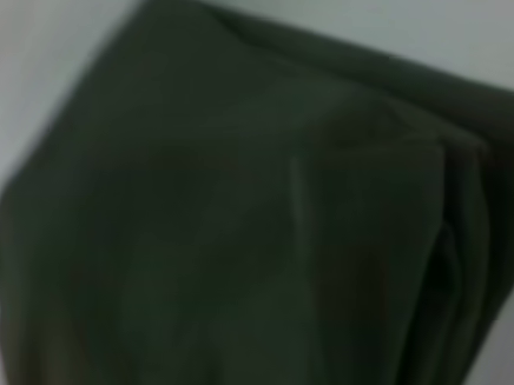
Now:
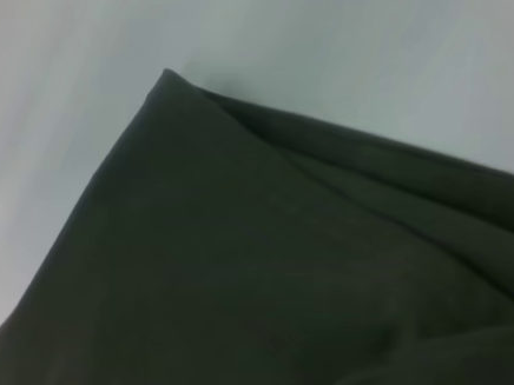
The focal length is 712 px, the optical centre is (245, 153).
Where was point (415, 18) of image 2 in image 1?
out of view
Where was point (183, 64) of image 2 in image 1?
out of view
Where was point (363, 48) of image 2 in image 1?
out of view
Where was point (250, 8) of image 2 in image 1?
out of view
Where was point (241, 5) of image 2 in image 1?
out of view
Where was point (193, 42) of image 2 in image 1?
out of view
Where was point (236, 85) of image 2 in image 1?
out of view
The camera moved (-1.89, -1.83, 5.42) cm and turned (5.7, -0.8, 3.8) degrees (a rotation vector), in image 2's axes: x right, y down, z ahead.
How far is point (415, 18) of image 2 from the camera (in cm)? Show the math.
Same point in image 1: out of view, so can't triangulate
Estimated depth: about 29.8 cm
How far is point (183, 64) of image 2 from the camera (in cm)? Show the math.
Same point in image 1: out of view, so can't triangulate
Estimated depth: about 38.3 cm
